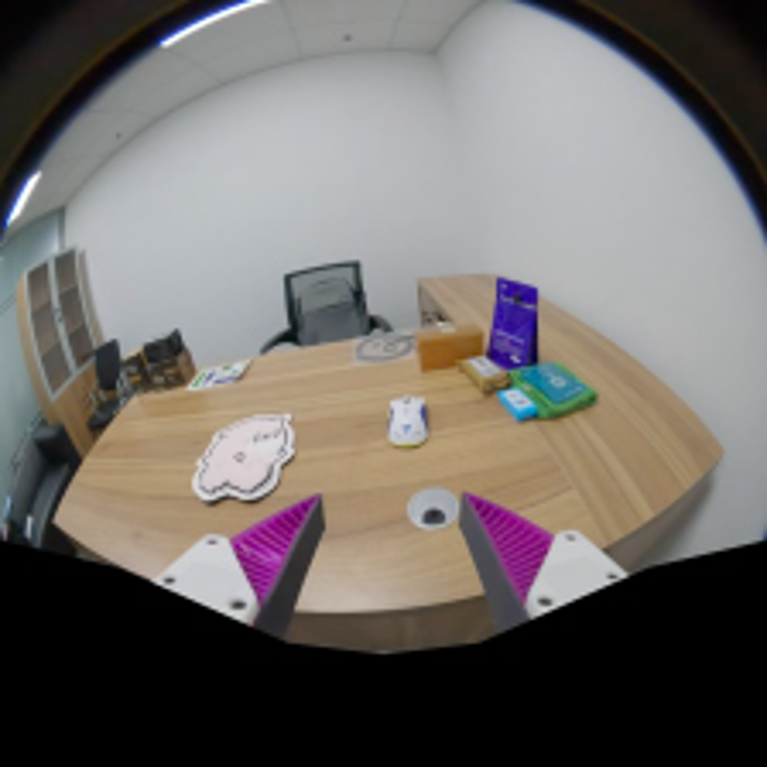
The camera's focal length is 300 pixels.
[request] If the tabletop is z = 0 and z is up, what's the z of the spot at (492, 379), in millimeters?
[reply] 29 mm
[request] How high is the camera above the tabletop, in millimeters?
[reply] 325 mm
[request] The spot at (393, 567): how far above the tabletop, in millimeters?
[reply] 0 mm
